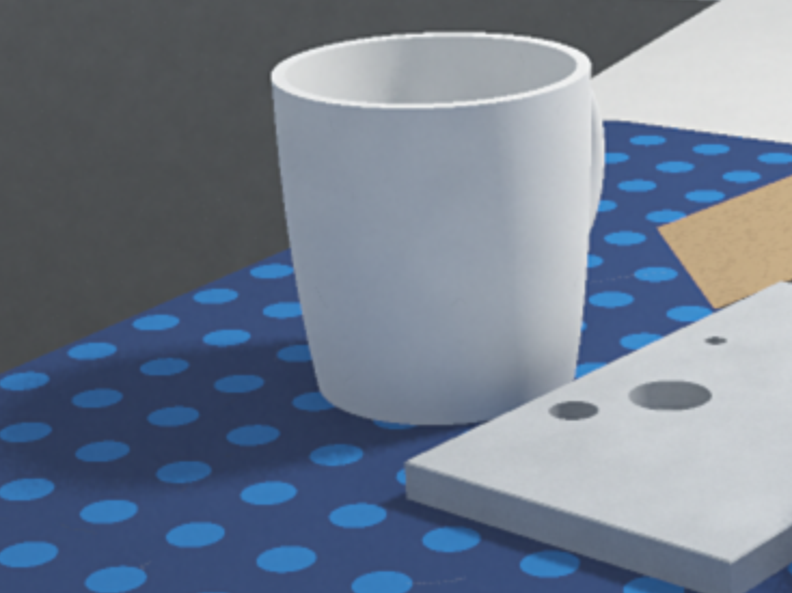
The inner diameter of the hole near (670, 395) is 2.3 centimetres.
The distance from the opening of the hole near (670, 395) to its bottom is 0.8 centimetres.
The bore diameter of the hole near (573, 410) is 1.4 centimetres.
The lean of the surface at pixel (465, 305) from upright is 5°.
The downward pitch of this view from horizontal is 19°.
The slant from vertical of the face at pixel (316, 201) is 2°.
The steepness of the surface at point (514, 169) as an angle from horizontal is 89°.
